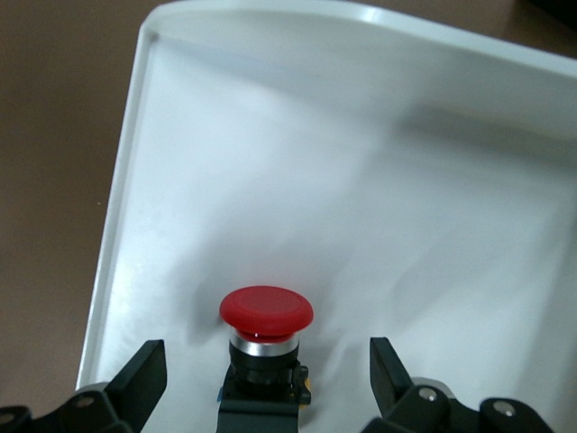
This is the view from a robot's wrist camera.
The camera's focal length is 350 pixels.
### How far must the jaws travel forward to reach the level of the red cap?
1.7 centimetres

